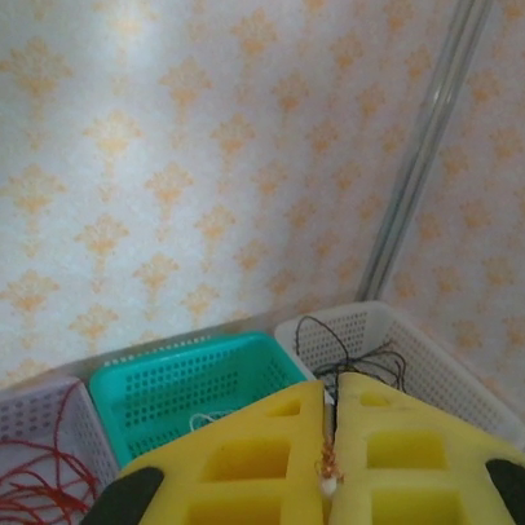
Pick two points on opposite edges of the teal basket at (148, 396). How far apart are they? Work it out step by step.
Actual size ≈ 25.6 cm
Edges: (103, 421), (273, 340)
Apparent size = √((273 − 103)² + (421 − 340)²) = 188 px
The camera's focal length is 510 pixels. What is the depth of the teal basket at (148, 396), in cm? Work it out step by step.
Distance = focal length × actual size ÷ apparent size = 510 × 25.6 ÷ 188 = 69.4 cm
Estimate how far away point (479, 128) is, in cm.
78.0
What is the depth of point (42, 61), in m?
0.448
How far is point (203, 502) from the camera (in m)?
0.059
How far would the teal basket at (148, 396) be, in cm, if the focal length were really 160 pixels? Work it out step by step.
Distance = focal length × actual size ÷ apparent size = 160 × 25.6 ÷ 188 = 21.8 cm
